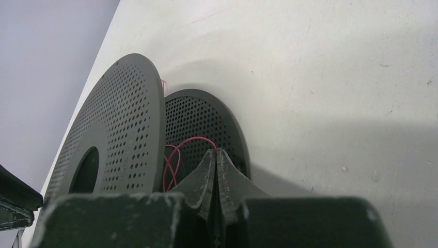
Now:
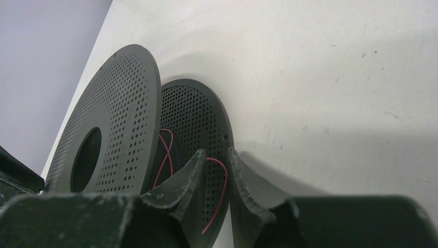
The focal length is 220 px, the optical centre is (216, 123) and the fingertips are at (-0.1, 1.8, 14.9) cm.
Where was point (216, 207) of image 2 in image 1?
out of view
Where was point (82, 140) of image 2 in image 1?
[80, 157]
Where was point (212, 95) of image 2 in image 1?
[225, 110]
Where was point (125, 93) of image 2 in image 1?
[126, 108]
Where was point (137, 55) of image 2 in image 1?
[137, 66]
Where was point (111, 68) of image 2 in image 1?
[113, 79]
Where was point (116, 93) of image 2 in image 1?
[117, 108]
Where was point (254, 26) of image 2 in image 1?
[278, 33]
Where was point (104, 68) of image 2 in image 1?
[106, 77]
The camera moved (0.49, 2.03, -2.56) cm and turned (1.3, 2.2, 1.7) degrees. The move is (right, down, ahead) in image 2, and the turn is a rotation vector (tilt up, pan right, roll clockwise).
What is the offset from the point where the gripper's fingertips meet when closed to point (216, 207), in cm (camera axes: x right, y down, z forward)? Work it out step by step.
Same point in image 1: out of view, so can't triangulate
Depth ≈ 15.3 cm
Right of the camera = (x − centre x) × depth / focal length = (216 − 216) × 15.3 / 220 = 0.0 cm
Down from the camera = (y − centre y) × depth / focal length = (207 − 123) × 15.3 / 220 = 5.8 cm
From the fingertips = (right, down, depth) − fingertips = (0.0, 5.8, 15.3) − (-0.1, 1.8, 14.9) = (0.1, 4.0, 0.4) cm
If I closed now, would that point be between the fingertips? no
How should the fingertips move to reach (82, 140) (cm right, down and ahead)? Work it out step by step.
Same point in image 1: (80, 157)
Lens distortion: small
Corrected for the turn = (80, 157) rotated by (-1.3, -2.2, -1.7) degrees = (69, 167)
Disparity in y = 167 − 140 = 27 px
Pixels from centre = 167 − 123 = 44 px
Depth = (focal length × move down − pixels from centre × move ahead) / disparity = (220 × 2.03 − 44 × (-2.56)) / 27 = (446.6 − (-112.64)) / 27 = 559.24 / 27 = 20.7 cm
Right of the camera = (x − centre x) × depth / focal length = (82 − 216) × 20.7 / 220 = -12.6 cm
Down from the camera = (y − centre y) × depth / focal length = (140 − 123) × 20.7 / 220 = 1.6 cm
From the fingertips = (right, down, depth) − fingertips = (-12.6, 1.6, 20.7) − (-0.1, 1.8, 14.9) = (-12.5, -0.2, 5.8) cm
If I closed now, would that point be between the fingertips? no
